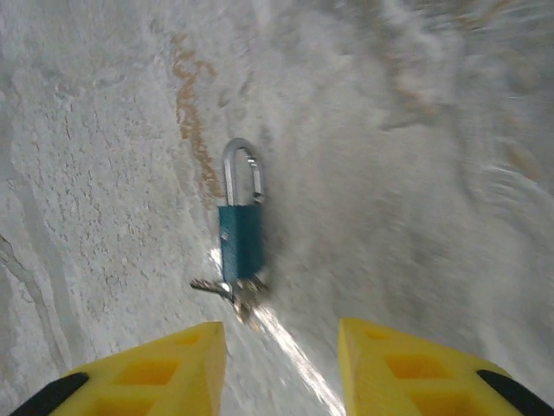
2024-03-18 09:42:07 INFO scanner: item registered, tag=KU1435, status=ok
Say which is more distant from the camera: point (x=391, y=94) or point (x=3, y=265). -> Point (x=3, y=265).
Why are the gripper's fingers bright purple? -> The gripper's fingers are actually yellow, not purple.
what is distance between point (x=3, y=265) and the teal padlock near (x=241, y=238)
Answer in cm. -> 14.8 centimeters.
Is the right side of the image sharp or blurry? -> The right side of the image looks blurry.
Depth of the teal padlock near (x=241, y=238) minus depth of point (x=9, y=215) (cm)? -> -6.2 centimeters.
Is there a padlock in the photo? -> Yes, there is.
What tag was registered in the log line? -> KU1435
